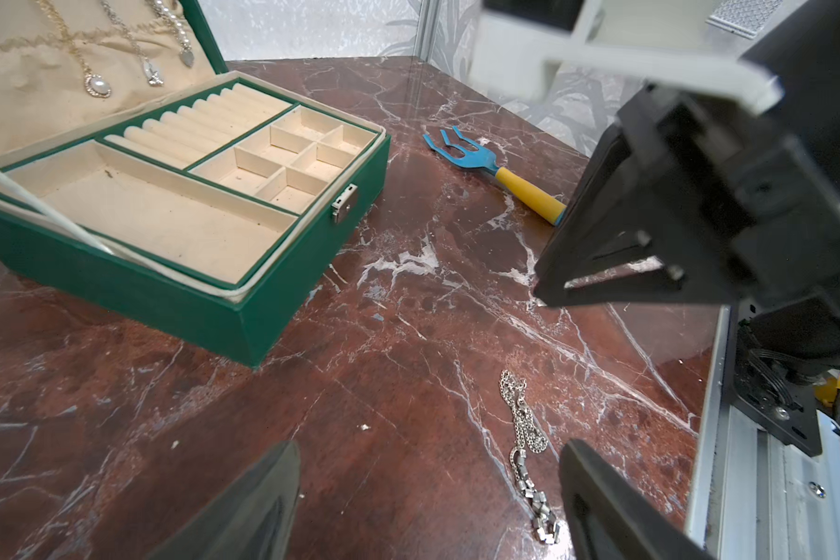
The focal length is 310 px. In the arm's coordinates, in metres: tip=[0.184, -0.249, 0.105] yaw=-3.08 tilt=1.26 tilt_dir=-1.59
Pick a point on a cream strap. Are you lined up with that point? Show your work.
Cream strap: at (112, 248)
Where the gripper would land if lowered vertically: (382, 521)
Offset right in the picture ≈ -0.154 m
Offset up in the picture ≈ 0.090 m
Picture right, in the arm's axes = (cos(yaw), sin(yaw)) = (cos(-3.08), sin(-3.08)) = (-0.998, -0.062)
Picture up, in the arm's axes = (-sin(yaw), cos(yaw)) = (0.062, -0.998)
Move = offset right · picture right + offset up · picture up = -0.154 · (-0.998, -0.062) + 0.090 · (0.062, -0.998) = (0.159, -0.080) m
Goal = tip + move = (0.184, -0.249) + (0.159, -0.080) = (0.343, -0.329) m
Distance to move = √(0.159² + (-0.080)²) = 0.178 m
Lined up (within 0.02 m)? 0.178 ≥ 0.02, so no
